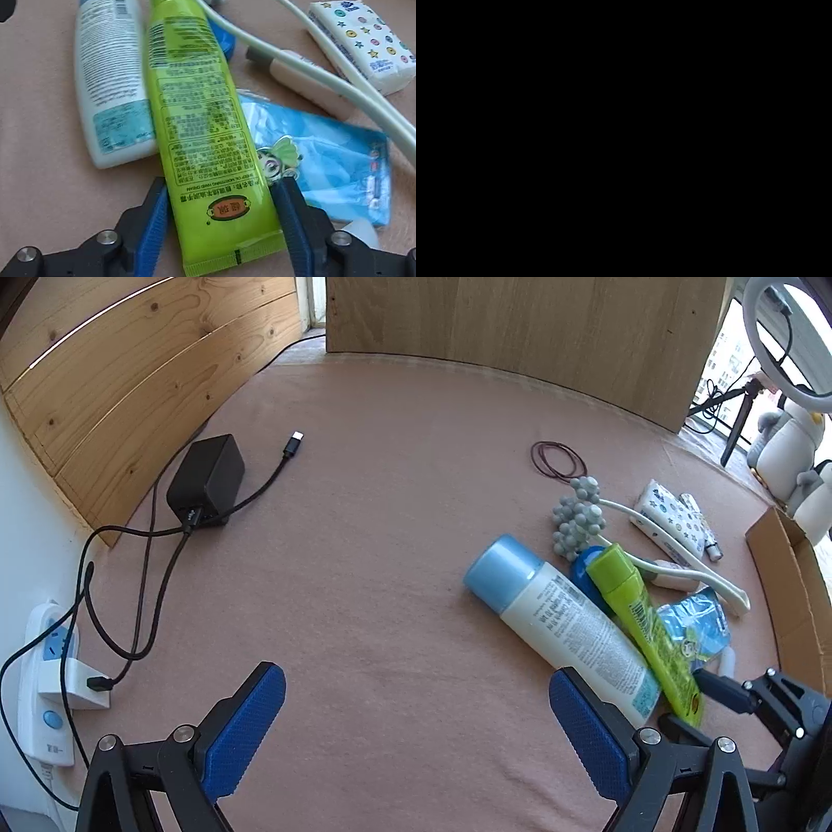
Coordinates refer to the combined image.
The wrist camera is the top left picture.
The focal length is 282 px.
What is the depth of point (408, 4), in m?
0.257
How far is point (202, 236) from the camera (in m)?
0.102
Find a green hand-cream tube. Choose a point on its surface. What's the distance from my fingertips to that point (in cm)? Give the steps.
Where the fingertips would meet: pixel (225, 189), depth ≈ 12.9 cm
Green hand-cream tube: pixel (203, 106), depth ≈ 12.3 cm
Ahead = object depth − fingertip depth = 12.3 − 12.9 = -0.6 cm
Right of the fingertips ≈ -1.0 cm
Down from the fingertips ≈ -3.9 cm
Distance = √(ahead² + right² + down²) = √((-0.6)² + (-1.0)² + (-3.9)²) = 4.1 cm
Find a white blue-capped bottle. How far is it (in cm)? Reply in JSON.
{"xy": [112, 69], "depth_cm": 13.3}
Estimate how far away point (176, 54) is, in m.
0.133
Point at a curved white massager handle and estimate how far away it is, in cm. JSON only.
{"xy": [397, 123], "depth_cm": 12.8}
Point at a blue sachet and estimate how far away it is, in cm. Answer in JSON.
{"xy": [326, 160], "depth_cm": 13.5}
